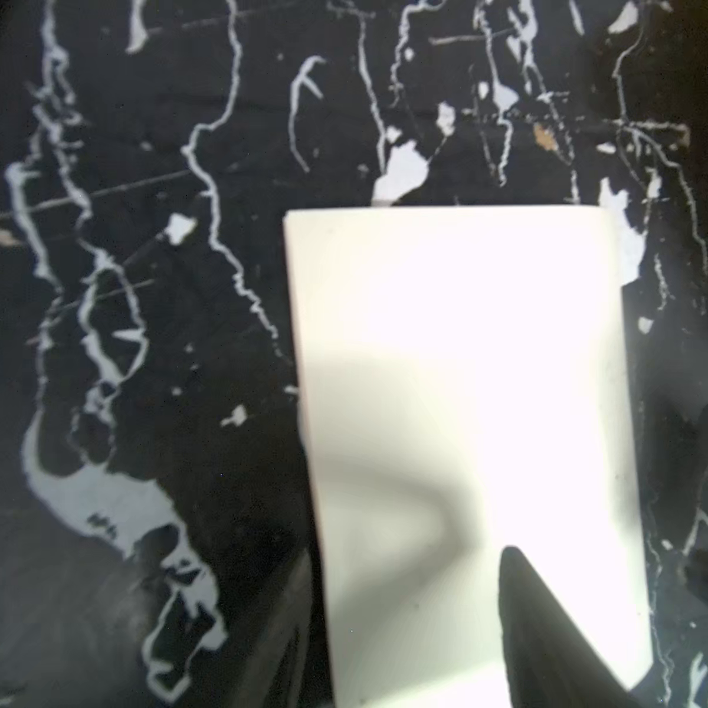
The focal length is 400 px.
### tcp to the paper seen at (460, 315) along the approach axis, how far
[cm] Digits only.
4.0

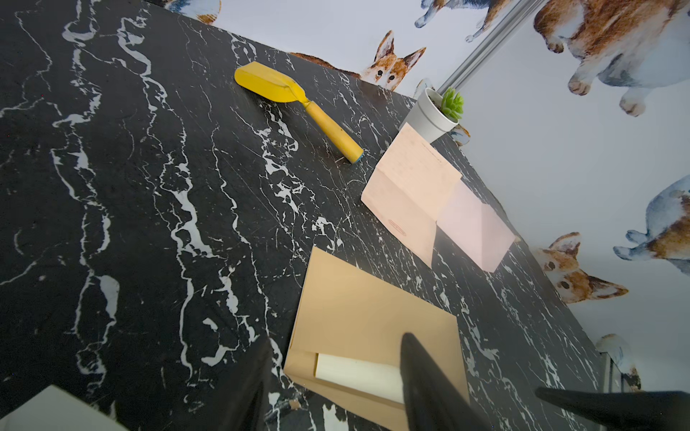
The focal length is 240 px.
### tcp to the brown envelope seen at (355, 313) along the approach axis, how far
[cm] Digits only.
11.0

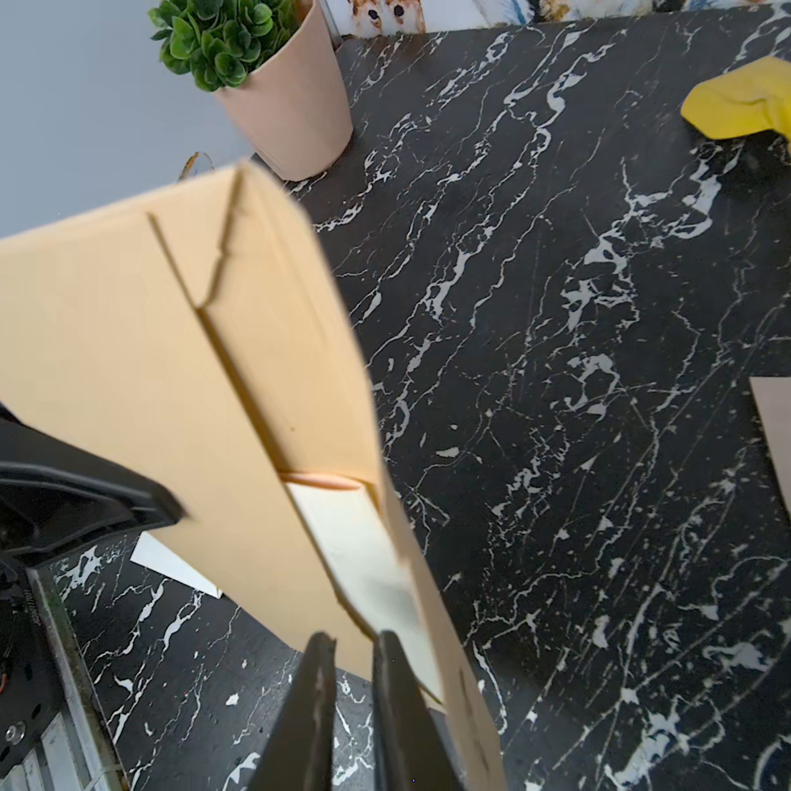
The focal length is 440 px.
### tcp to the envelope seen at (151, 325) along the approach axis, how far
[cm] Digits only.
0.7

